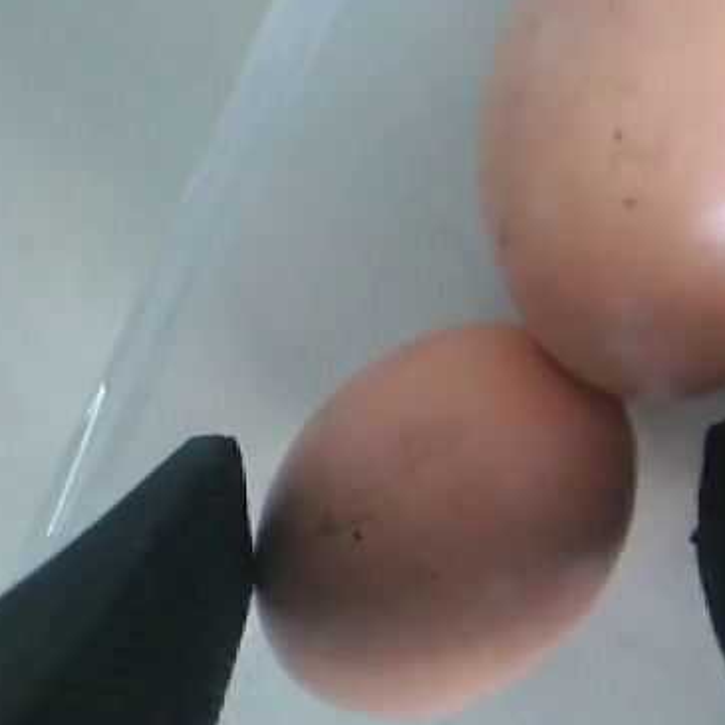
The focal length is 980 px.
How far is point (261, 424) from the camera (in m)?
0.18
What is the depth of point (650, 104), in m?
0.09
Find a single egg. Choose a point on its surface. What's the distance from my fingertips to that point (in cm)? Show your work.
Where the fingertips would meet: pixel (472, 502), depth ≈ 12.0 cm
Single egg: pixel (441, 525), depth ≈ 10.1 cm
Forward = object depth − fingertip depth = 10.1 − 12.0 = -1.9 cm
Right of the fingertips ≈ -0.3 cm
Down from the fingertips ≈ -0.3 cm
Total distance = √(forward² + right² + down²) = √((-1.9)² + (-0.3)² + (-0.3)²) = 1.9 cm
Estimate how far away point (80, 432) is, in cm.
20.8
